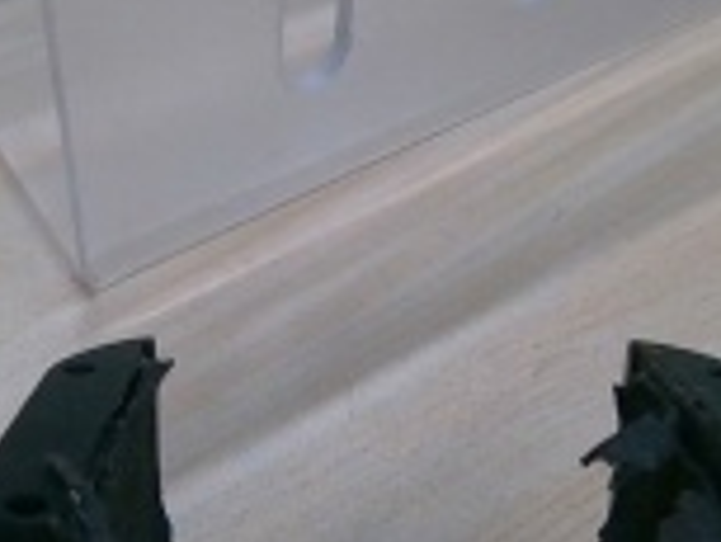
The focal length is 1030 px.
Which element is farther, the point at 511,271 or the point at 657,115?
the point at 657,115

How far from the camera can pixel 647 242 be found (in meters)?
0.174

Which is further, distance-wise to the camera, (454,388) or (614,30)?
(614,30)

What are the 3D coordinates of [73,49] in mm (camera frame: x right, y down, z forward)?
(-31, -23, 109)

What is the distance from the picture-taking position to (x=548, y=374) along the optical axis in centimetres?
15.7

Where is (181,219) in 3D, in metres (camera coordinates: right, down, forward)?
(-0.026, -0.007, 0.150)

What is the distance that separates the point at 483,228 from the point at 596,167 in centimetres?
2.6

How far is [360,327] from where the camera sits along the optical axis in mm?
157

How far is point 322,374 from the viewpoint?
151mm

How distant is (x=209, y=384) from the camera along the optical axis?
14.8cm

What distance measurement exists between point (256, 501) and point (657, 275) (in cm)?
7.7

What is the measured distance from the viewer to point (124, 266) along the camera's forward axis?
0.497 ft

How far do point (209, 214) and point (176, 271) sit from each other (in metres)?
0.011

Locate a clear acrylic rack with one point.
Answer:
[181,68]

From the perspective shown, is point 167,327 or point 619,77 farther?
point 619,77

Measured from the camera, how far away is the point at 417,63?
0.509ft

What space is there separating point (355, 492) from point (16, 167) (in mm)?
77

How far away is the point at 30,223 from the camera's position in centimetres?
15.9
